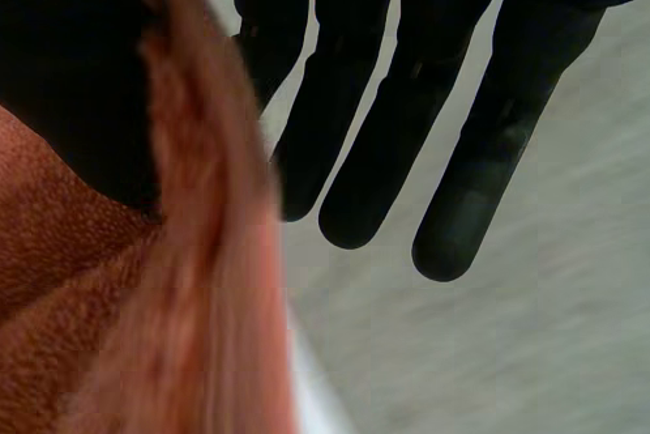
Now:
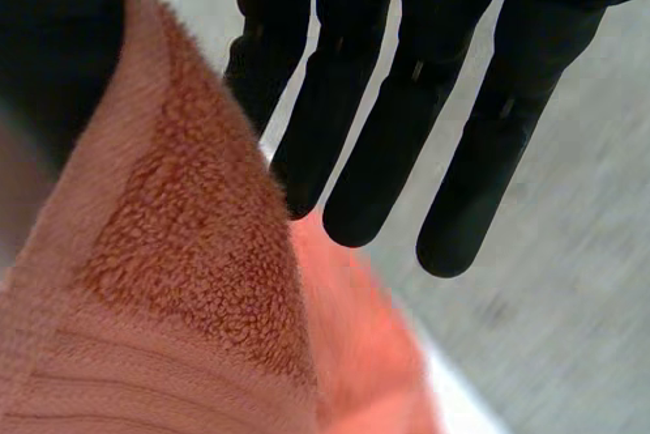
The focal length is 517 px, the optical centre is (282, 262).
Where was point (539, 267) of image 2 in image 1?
[451, 382]
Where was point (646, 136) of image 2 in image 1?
[559, 287]
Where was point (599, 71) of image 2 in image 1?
[531, 218]
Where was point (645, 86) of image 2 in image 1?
[566, 243]
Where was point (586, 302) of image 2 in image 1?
[485, 422]
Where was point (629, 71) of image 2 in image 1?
[556, 225]
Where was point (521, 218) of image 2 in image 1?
[443, 334]
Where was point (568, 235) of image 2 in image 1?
[480, 360]
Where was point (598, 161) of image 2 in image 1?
[516, 299]
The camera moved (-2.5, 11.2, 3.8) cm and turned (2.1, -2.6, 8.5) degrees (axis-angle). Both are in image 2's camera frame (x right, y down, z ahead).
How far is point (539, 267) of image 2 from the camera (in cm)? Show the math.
Match in image 1: (451, 382)
Lens distortion: small
Without the rotation = (451, 382) rotated by (-2.1, 2.6, -8.5) degrees = (497, 375)
Shift in y = 375 − 267 = 108 px
Pixels from centre = 375 − 262 = 113 px
Depth = (focal length × move down − pixels from centre × move ahead) ÷ shift = (517 × 11.2 − 113 × 3.8) ÷ 108 = (5790.4 − 429.4) ÷ 108 = 5361 ÷ 108 = 49.6 cm
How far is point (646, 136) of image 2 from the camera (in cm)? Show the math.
Match in image 1: (559, 287)
Lens distortion: small
Without the rotation = (559, 287) rotated by (-2.1, 2.6, -8.5) degrees = (592, 263)
Shift in y = 263 − 136 = 127 px
Pixels from centre = 263 − 262 = 1 px
Depth = (focal length × move down − pixels from centre × move ahead) ÷ shift = (517 × 11.2 − 1 × 3.8) ÷ 127 = (5790.4 − 3.8) ÷ 127 = 5786.6 ÷ 127 = 45.6 cm
